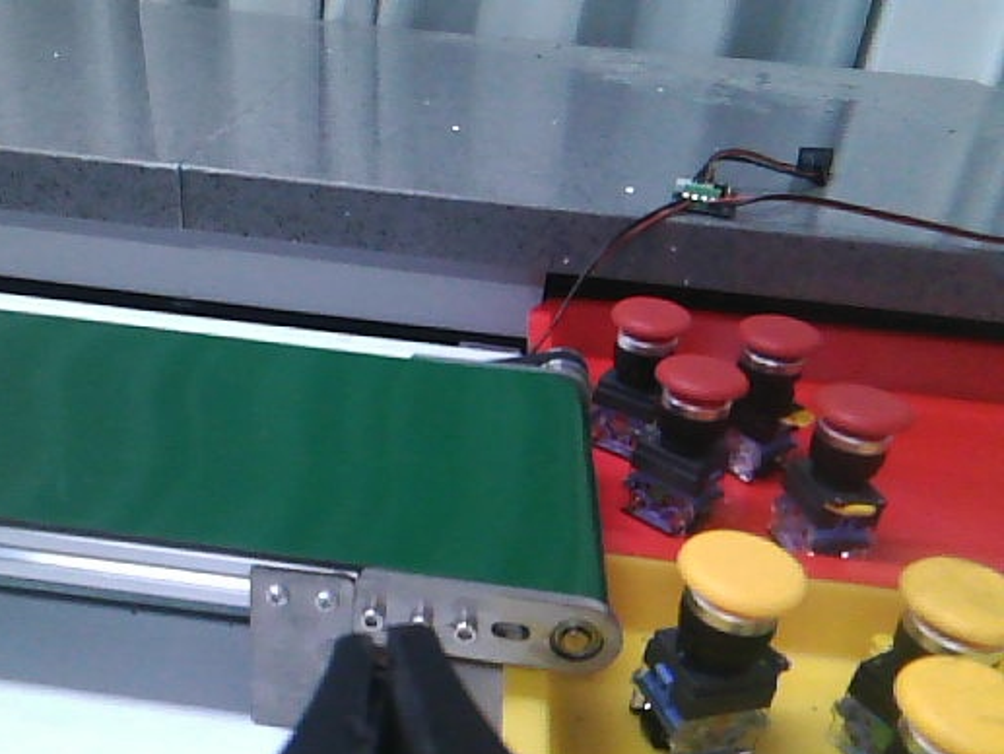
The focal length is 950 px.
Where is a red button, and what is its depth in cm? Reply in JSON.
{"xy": [647, 319], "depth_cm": 44.9}
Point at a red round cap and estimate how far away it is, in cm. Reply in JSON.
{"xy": [869, 412], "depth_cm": 38.1}
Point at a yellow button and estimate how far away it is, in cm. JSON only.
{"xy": [738, 572], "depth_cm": 29.0}
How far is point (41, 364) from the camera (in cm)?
39.7
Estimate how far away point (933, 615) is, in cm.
28.6
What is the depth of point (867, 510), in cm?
38.9
